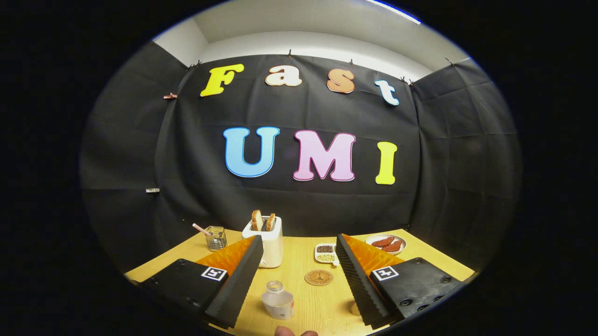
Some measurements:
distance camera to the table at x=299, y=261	48cm
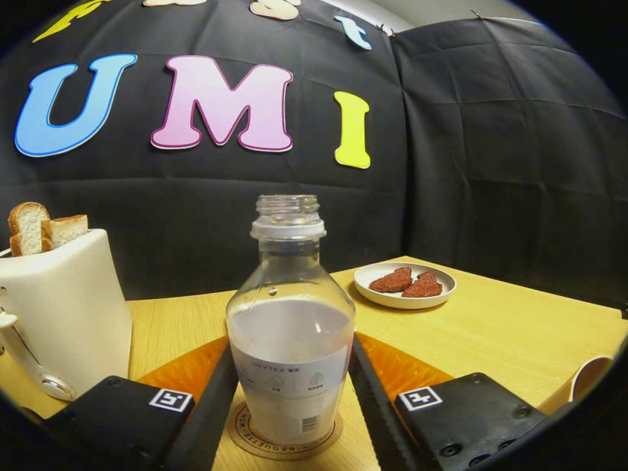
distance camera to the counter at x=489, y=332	27cm
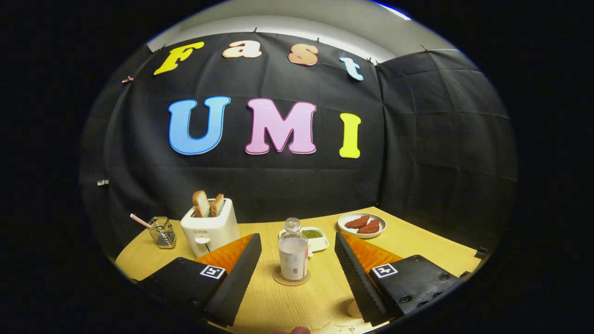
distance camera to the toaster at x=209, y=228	26cm
